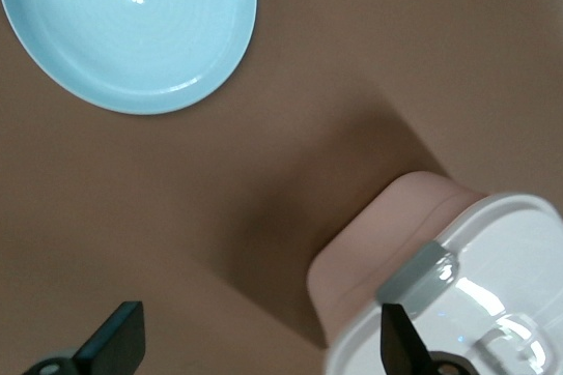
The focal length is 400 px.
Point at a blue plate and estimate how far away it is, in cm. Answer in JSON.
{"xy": [133, 10], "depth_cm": 31.9}
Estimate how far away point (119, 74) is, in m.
0.331
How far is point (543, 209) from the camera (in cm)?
31.3
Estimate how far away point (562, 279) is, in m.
0.343
